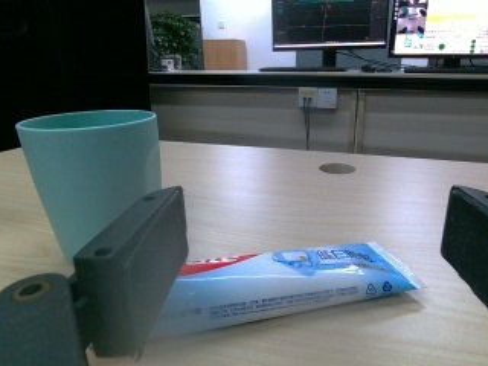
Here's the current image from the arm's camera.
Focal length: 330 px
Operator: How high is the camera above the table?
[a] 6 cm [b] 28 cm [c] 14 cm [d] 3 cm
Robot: [c]
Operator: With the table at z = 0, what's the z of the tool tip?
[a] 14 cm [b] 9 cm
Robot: [b]
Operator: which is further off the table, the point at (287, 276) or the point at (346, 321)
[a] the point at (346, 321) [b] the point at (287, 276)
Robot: [b]
